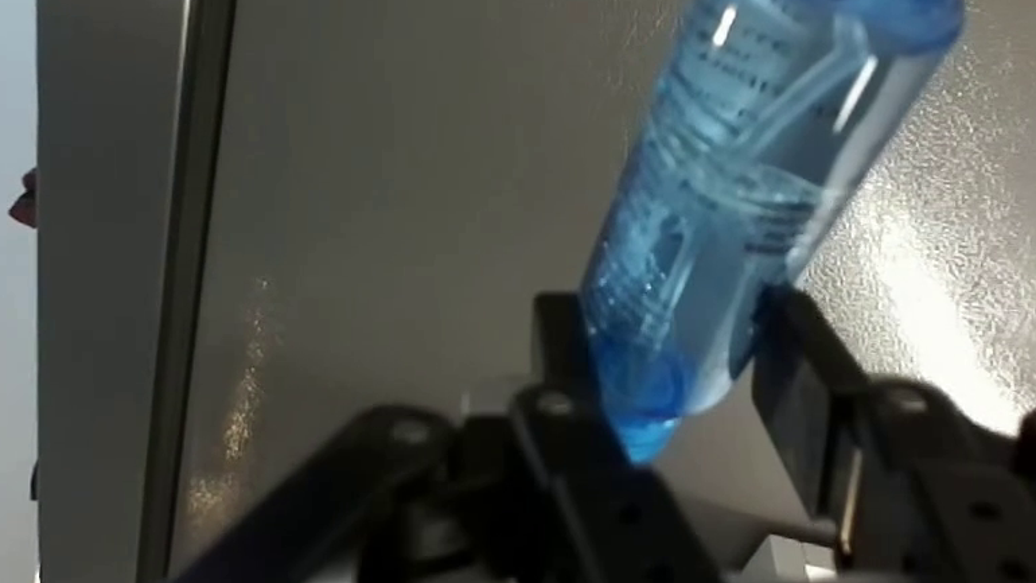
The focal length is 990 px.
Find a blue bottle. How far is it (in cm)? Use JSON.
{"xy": [742, 150], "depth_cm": 13.3}
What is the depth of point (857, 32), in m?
0.122
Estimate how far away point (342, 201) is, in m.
0.473
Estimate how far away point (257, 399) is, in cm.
54.2
